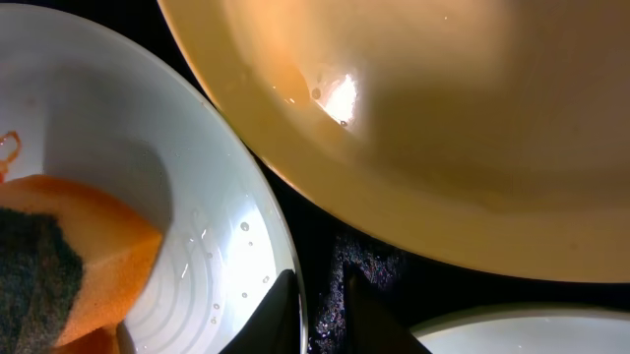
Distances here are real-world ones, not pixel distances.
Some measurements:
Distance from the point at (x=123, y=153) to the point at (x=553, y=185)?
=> Roughly 0.139 meters.
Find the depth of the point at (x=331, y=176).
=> Close to 0.093 meters.
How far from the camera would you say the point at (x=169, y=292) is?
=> Close to 0.125 meters.
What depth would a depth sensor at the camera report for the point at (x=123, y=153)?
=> 0.116 meters, roughly.
